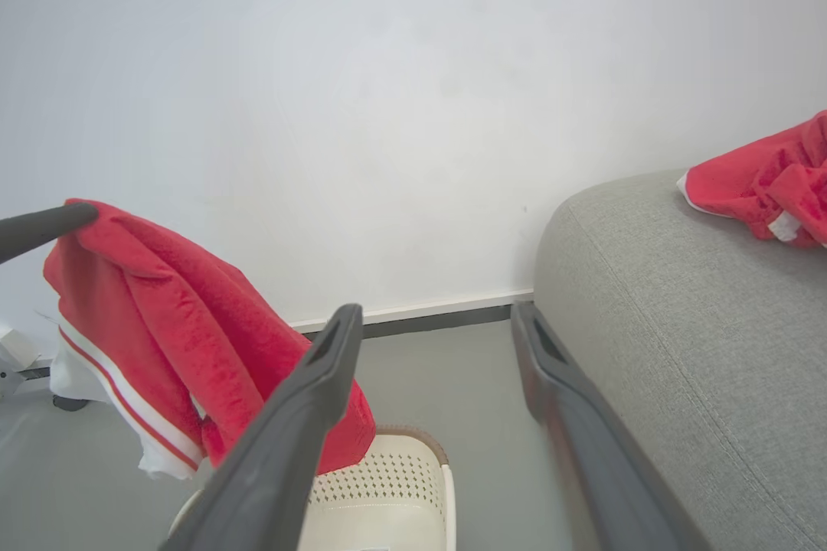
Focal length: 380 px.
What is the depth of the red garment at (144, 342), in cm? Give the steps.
Actual size: about 10.9 cm
Opposite edges: (105, 393), (213, 255)
Size in pixels = sqrt((213 - 105)^2 + (393 - 255)^2) = 175 px
Depth = focal length * actual size / size in pixels = 380 * 10.9 / 175 = 23.7 cm
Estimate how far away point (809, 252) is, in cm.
30.9
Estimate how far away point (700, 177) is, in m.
0.391
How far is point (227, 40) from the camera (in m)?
0.514
